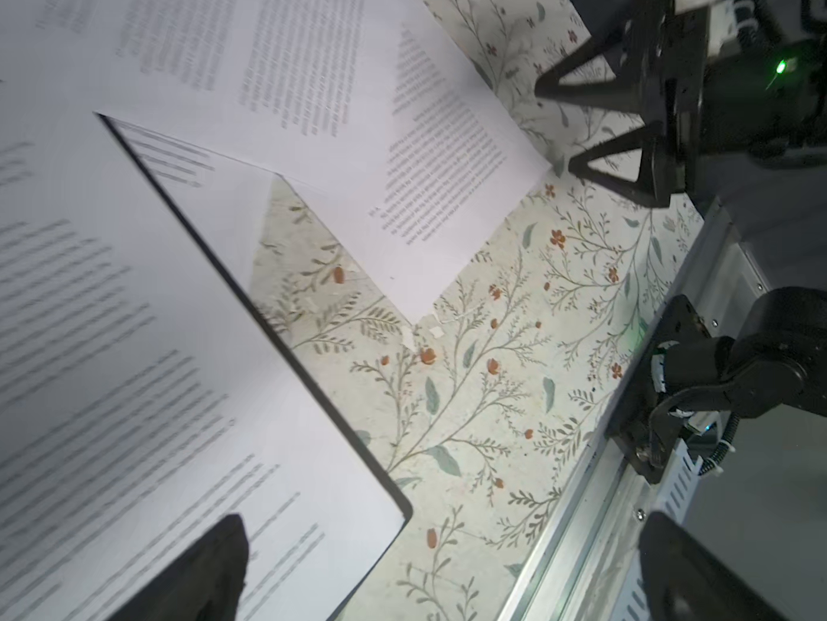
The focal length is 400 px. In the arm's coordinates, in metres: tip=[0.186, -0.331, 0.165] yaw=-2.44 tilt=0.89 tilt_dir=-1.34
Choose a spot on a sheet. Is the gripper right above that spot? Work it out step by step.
Sheet: pixel (93, 407)
Going straight down, the gripper lands at: (302, 483)
Offset right in the picture ~ -0.098 m
Offset up in the picture ~ 0.036 m
Picture right, in the arm's axes = (cos(yaw), sin(yaw)) = (cos(-2.44), sin(-2.44)) = (-0.764, -0.645)
Picture up, in the arm's axes = (-sin(yaw), cos(yaw)) = (0.645, -0.764)
Move = offset right * picture right + offset up * picture up = -0.098 * (-0.764, -0.645) + 0.036 * (0.645, -0.764) = (0.098, 0.036) m
New position = tip + move = (0.186, -0.331) + (0.098, 0.036) = (0.284, -0.295) m
Length of the move = sqrt(0.098**2 + 0.036**2) = 0.104 m
Lined up (within 0.02 m)? 0.104 >= 0.02, so no
